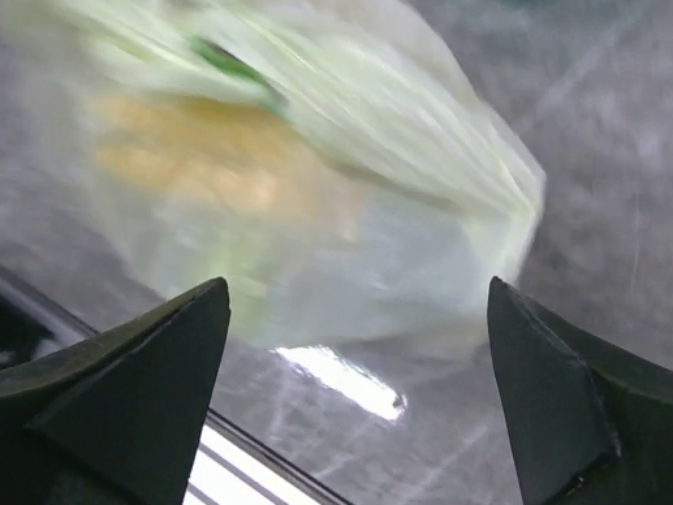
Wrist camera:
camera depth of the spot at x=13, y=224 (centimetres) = 50.9
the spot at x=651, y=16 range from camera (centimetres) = 32.1
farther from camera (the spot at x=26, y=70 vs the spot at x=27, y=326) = spot at x=26, y=70
